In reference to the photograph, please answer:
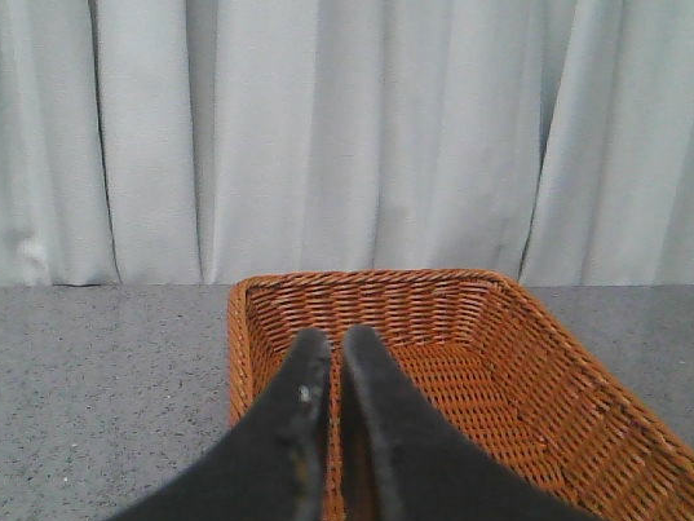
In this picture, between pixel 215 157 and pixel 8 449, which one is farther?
pixel 215 157

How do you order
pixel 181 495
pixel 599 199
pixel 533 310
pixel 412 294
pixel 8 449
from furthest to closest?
pixel 599 199 → pixel 412 294 → pixel 533 310 → pixel 8 449 → pixel 181 495

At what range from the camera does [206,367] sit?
0.518m

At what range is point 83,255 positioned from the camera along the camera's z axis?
2.046ft

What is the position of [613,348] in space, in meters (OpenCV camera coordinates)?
(0.244, 0.080, 0.600)

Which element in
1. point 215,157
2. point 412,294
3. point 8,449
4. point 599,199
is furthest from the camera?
point 599,199

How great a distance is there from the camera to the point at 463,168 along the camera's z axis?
2.065ft

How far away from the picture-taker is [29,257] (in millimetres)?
625

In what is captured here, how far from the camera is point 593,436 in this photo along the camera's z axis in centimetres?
40.1

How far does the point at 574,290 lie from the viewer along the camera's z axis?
719 mm

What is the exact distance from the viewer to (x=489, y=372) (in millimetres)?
514

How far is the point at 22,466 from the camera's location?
15.95 inches

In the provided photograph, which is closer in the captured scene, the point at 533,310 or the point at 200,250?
the point at 533,310

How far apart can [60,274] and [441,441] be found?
0.631m

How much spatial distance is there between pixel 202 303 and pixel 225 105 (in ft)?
0.630

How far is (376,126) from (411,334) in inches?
8.38

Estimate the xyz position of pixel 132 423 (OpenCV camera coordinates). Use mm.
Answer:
(-149, 112, 449)

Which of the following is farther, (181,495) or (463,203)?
(463,203)

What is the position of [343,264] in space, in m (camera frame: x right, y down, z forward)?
(-0.004, 0.004, 0.677)

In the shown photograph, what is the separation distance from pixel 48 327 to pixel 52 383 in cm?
9.2

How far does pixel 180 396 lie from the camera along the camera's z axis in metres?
0.481

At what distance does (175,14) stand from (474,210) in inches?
13.47

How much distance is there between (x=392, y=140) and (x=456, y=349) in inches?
9.06
